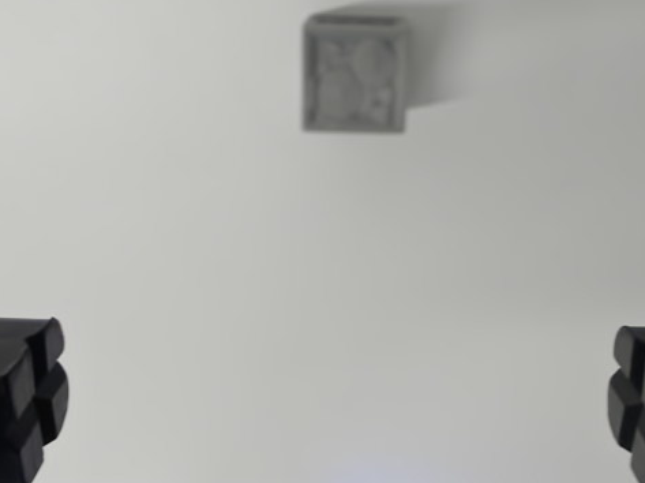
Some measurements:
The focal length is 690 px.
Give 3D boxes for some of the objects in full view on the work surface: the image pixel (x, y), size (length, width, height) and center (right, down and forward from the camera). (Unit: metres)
gray cube: [355, 64]; [0.055, 0.051, 0.053]; [0.018, -0.091, 0.361] m

